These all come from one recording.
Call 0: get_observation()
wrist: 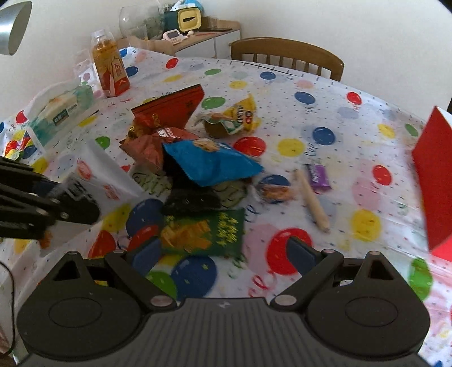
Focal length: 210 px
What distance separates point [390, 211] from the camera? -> ~0.196m
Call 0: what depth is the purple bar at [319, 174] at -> ~0.234m
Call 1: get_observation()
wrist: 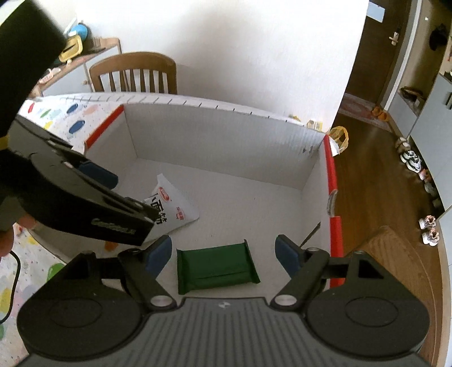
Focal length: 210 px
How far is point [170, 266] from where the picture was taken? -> ~0.225m
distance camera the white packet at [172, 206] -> ~0.243m
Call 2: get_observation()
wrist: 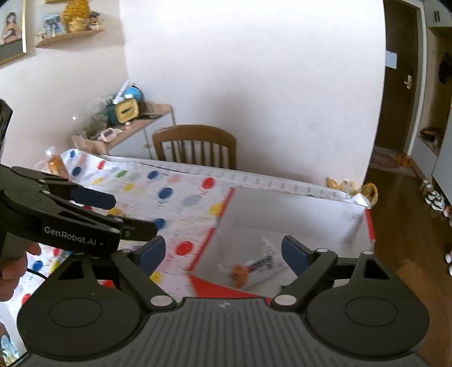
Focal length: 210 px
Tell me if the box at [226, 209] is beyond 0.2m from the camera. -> yes
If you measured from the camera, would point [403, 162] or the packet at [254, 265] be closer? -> the packet at [254, 265]
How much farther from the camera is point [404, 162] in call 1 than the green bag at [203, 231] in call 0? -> 1.257m
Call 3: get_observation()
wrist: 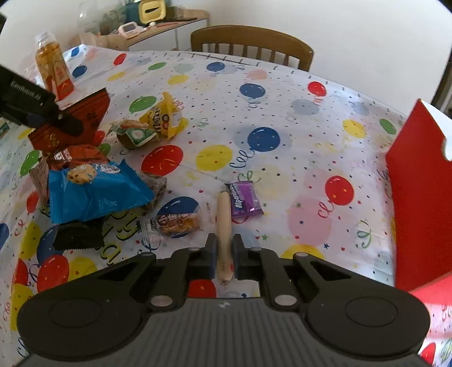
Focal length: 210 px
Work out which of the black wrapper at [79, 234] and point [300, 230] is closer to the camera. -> the black wrapper at [79, 234]
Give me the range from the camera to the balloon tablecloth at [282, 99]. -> ~0.310m
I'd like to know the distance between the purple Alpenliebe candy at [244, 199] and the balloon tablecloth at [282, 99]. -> ~0.210m
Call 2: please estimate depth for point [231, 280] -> ~0.327m
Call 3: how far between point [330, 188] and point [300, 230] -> ~0.065m
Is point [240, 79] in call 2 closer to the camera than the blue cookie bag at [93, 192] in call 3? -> no
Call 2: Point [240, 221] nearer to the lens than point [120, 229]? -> no
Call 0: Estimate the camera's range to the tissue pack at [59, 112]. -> ~0.296m
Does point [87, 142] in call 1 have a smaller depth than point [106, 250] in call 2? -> no
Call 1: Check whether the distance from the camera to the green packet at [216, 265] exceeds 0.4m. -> no
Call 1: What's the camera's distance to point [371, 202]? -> ~1.206m
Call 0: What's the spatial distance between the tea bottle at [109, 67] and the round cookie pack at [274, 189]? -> ~0.460m
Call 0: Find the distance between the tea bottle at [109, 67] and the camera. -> ~0.381m
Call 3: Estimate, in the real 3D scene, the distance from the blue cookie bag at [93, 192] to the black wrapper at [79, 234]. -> ~0.040m
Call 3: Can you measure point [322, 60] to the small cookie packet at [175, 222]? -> ~1.068m
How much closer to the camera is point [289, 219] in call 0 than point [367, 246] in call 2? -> 0.085m
